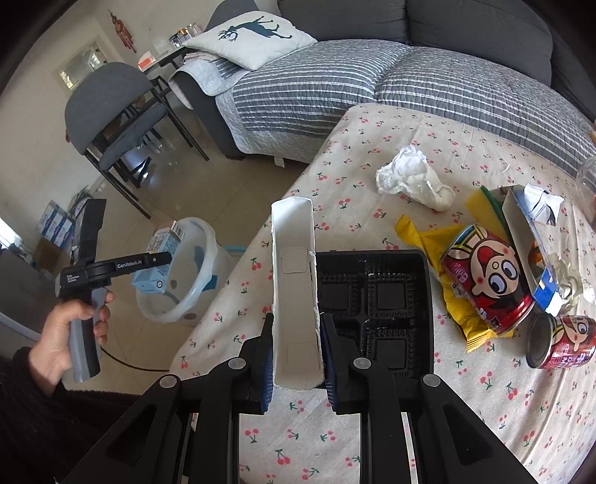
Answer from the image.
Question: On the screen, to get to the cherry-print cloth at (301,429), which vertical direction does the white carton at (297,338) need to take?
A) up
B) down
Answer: B

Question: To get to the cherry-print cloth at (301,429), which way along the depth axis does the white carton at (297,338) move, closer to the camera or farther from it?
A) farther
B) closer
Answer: A

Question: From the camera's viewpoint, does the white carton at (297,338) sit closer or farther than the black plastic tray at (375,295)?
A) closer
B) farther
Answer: A

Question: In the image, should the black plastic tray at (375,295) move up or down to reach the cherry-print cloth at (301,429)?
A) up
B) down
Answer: B

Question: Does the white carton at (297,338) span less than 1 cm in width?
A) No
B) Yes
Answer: A

